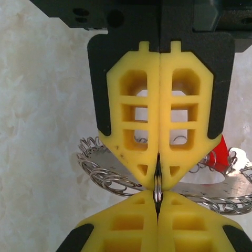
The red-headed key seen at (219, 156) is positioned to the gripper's right.
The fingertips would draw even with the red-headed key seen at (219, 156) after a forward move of 12.6 cm.
